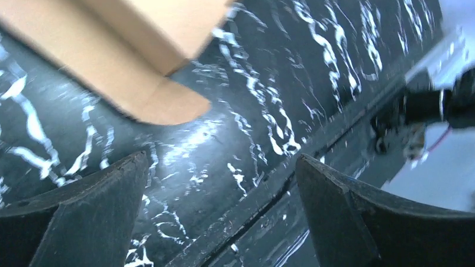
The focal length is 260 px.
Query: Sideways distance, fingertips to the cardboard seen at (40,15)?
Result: Left: 14.3 cm.
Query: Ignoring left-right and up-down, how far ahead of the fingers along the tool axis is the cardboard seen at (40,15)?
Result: 11.3 cm.
